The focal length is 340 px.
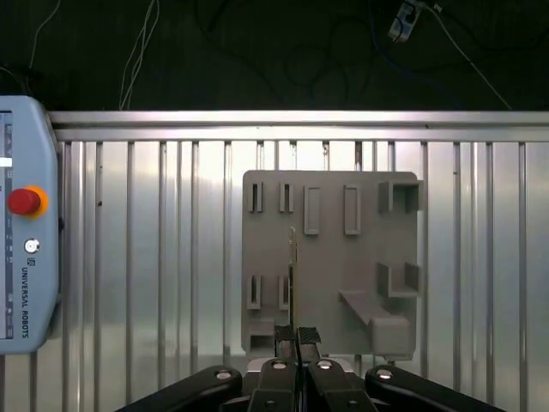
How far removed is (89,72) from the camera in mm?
1261

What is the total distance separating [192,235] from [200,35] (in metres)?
1.09

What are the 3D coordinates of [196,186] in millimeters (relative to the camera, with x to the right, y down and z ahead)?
(-95, -30, 419)

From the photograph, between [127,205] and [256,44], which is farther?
[256,44]

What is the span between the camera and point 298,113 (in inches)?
16.31

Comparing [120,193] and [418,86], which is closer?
[120,193]

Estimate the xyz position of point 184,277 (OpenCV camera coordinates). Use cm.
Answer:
(-10.8, 8.1, 41.3)

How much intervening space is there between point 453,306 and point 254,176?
287 millimetres

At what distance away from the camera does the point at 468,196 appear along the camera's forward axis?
0.41m

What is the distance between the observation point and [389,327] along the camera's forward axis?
265 mm

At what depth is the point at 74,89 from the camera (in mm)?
1259

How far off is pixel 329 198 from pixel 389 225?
0.08m

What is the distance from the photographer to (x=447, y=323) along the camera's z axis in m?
0.41

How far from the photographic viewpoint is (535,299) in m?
0.41

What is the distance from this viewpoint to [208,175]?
0.42 metres

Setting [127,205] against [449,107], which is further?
[449,107]

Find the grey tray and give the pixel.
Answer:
(330, 267)

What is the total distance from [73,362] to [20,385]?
70mm
